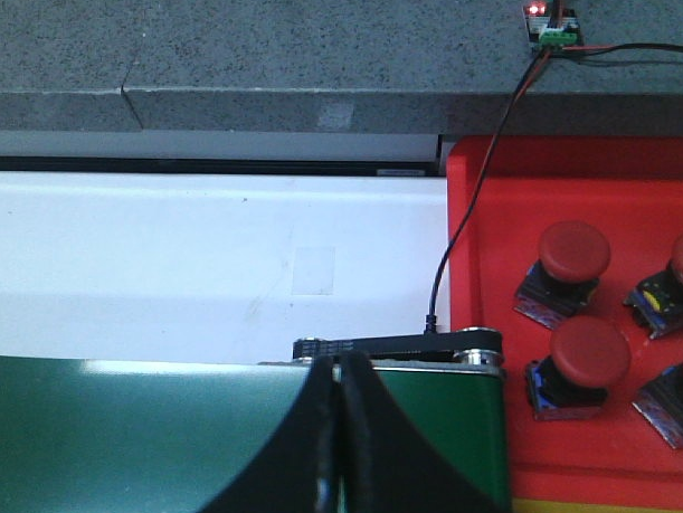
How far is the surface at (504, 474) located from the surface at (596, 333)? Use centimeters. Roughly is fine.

8 centimetres

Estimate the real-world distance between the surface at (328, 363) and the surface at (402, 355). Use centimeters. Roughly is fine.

19 centimetres

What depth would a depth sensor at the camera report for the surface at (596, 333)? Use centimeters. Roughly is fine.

28 centimetres

